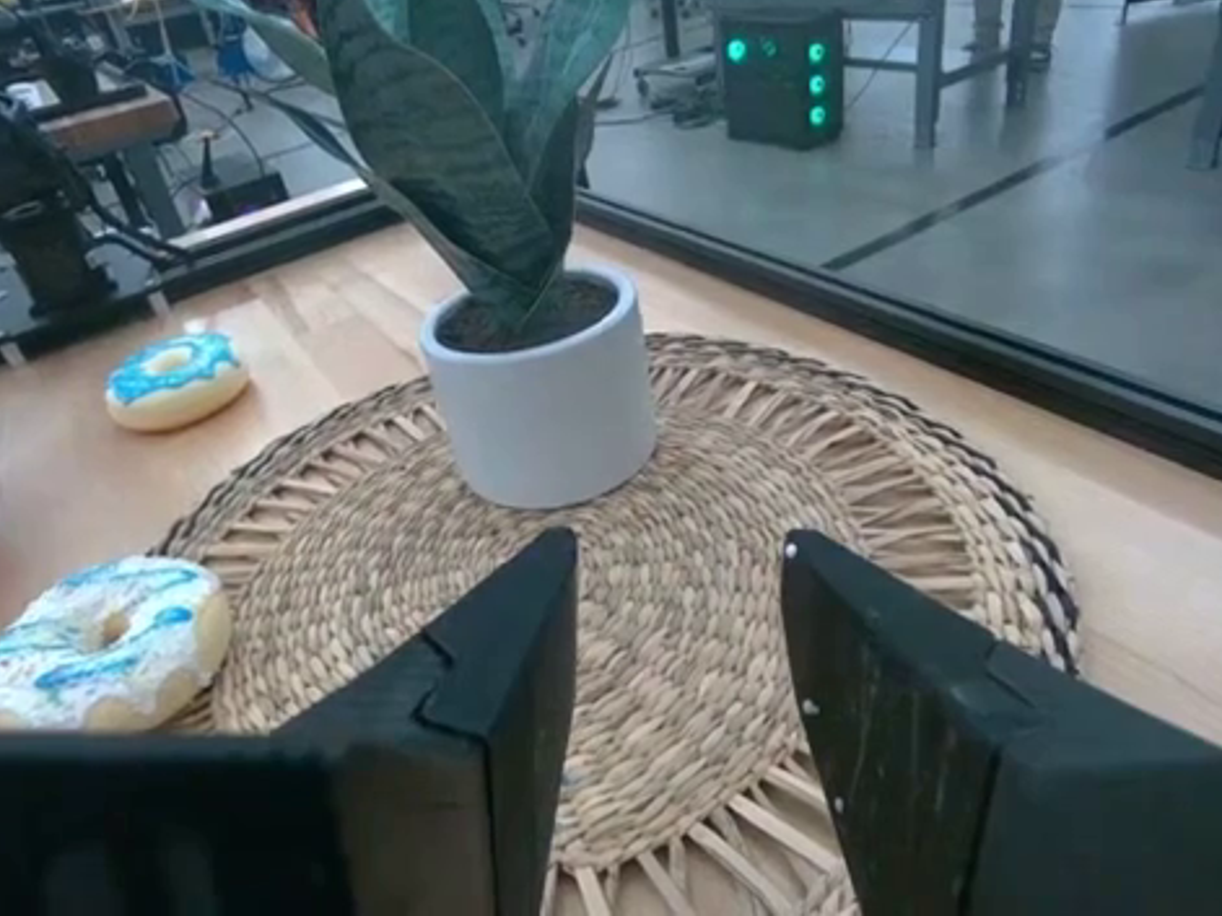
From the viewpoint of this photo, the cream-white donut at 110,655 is 11.5 inches away.
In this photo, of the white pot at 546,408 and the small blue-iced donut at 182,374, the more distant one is the small blue-iced donut.
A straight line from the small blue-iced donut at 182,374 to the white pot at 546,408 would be 10.8 inches long.
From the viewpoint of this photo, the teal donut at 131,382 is 19.5 inches away.
